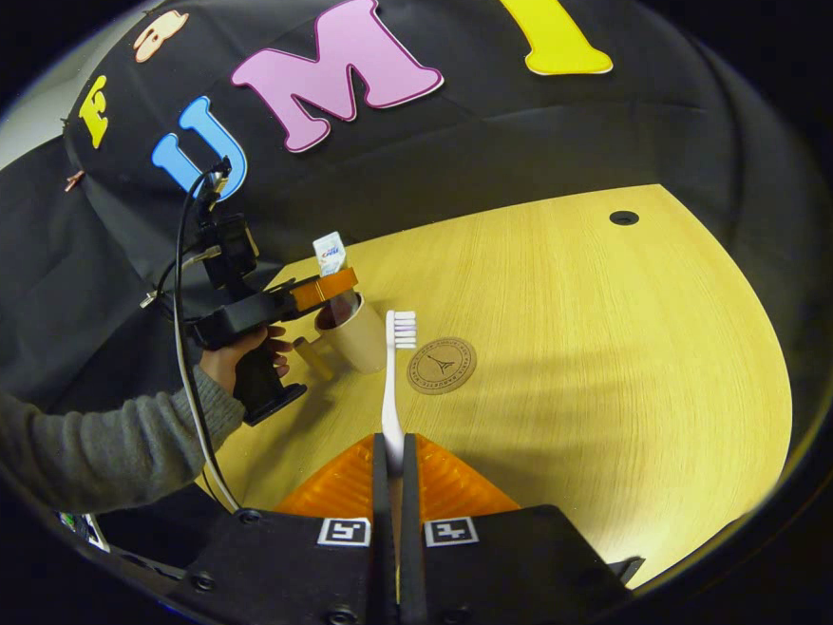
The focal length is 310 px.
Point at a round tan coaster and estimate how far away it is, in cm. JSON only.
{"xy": [442, 367], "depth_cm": 34.3}
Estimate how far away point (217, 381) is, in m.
0.238
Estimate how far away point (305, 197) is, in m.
0.671
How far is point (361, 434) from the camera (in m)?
0.316
